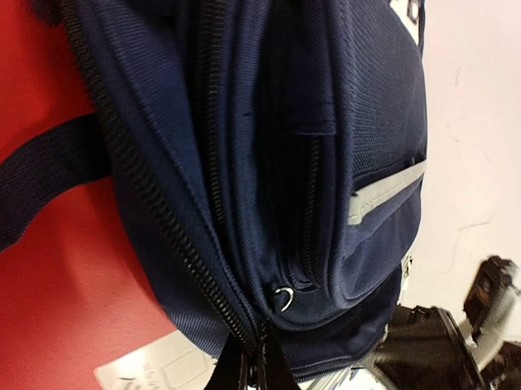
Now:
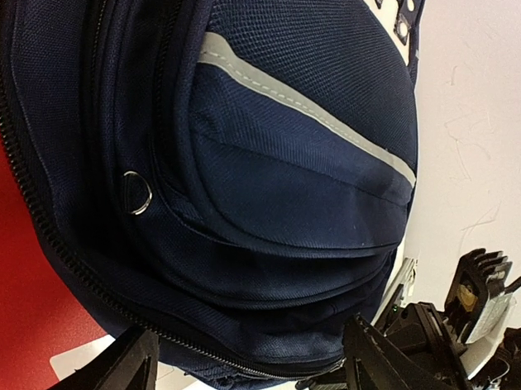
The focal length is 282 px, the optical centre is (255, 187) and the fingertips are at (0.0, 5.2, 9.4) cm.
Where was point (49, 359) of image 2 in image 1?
[92, 372]
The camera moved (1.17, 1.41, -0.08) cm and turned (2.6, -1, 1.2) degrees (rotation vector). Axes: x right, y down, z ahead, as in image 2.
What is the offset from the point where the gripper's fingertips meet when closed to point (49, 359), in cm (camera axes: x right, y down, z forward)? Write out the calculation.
Same point in image 1: (92, 372)
Lens distortion: too large to triangulate
Estimated depth: about 8.4 cm
Right of the camera: about -9.0 cm
Down from the camera: about 7.5 cm
Offset = (right, down, depth) - fingertips = (-9.0, 7.5, 8.4) - (0.0, 5.2, 9.4) = (-9.0, 2.3, -1.0) cm
Between the fingers? no
